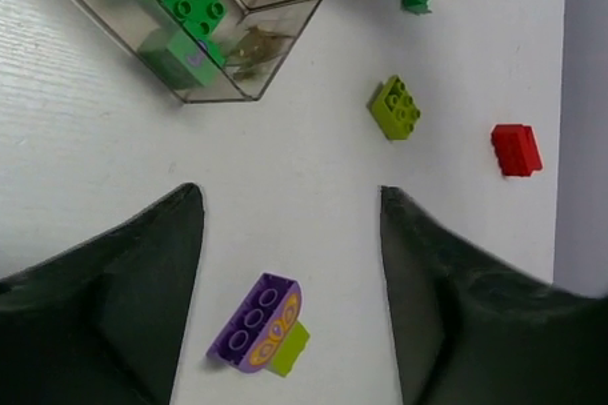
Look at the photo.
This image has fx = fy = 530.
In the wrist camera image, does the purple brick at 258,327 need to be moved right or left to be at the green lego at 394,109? right
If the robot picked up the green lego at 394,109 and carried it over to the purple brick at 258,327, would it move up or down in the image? down
